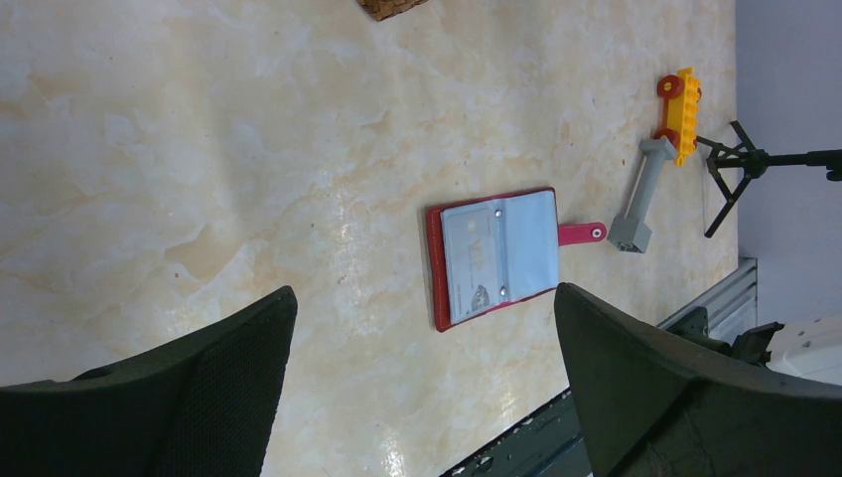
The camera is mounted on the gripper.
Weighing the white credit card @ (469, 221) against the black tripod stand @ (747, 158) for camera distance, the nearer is the white credit card.
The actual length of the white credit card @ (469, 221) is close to 9.6 centimeters.
